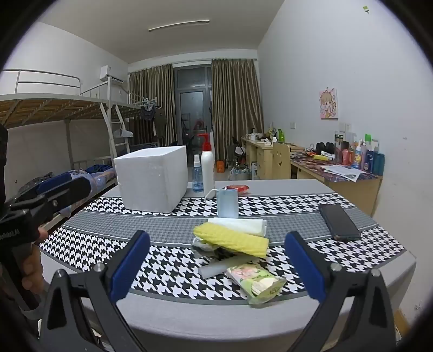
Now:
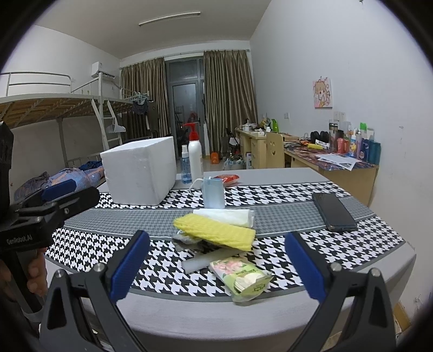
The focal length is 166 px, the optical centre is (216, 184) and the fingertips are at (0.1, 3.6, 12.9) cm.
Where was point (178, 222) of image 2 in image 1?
[197, 230]
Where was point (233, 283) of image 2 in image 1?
[250, 287]
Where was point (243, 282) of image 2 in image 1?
[259, 286]
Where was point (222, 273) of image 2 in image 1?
[239, 278]
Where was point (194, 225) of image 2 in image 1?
[212, 234]
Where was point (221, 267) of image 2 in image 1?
[237, 272]
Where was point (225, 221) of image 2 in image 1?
[239, 230]
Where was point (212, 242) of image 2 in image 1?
[229, 249]
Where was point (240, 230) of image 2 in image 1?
[255, 238]
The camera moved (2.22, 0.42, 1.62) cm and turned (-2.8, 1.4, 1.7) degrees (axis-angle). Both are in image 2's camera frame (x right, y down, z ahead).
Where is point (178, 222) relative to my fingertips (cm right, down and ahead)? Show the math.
Same point in image 1: (197, 230)
Lens distortion: too large to triangulate
Estimated depth ≈ 22.6 cm
Right of the camera ≈ -5.4 cm
Down from the camera ≈ 5.4 cm
From the fingertips = (right, down, depth) - fingertips = (-5.4, 5.4, 22.6) - (0.1, 3.6, 12.9) = (-5.5, 1.8, 9.7) cm
Between the fingers? no
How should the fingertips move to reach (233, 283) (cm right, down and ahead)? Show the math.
Same point in image 1: (250, 287)
Lens distortion: too large to triangulate
Estimated depth ≈ 16.8 cm
Right of the camera ≈ 1.9 cm
Down from the camera ≈ 11.5 cm
From the fingertips = (right, down, depth) - fingertips = (1.9, 11.5, 16.8) - (0.1, 3.6, 12.9) = (1.8, 7.9, 3.9) cm
Between the fingers? no
